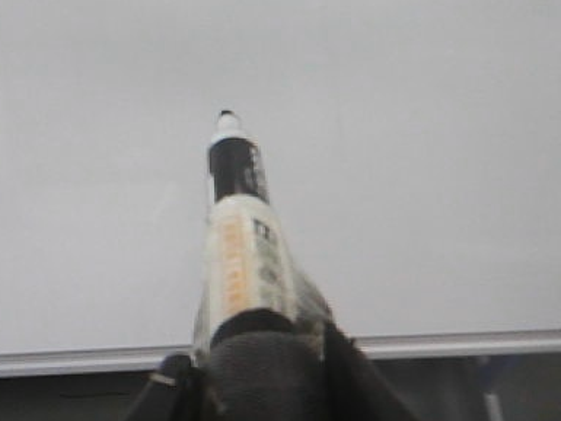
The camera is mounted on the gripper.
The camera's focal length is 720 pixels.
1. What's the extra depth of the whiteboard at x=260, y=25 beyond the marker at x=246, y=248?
Depth difference is 22.6 cm.
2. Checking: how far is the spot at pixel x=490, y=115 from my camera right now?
Looks like 39.3 cm.
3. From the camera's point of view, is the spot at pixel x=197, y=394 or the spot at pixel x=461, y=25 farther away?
It's the spot at pixel x=461, y=25.
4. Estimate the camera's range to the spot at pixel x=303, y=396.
It's 10.3 cm away.
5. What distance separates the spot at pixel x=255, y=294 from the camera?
It's roughly 12.2 cm from the lens.
